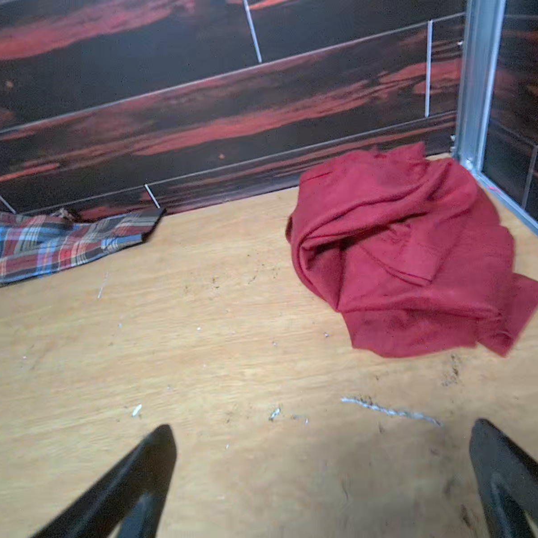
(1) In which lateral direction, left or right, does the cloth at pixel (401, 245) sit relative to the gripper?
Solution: Right
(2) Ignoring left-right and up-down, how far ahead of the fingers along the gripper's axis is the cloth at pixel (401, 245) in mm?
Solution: 151 mm
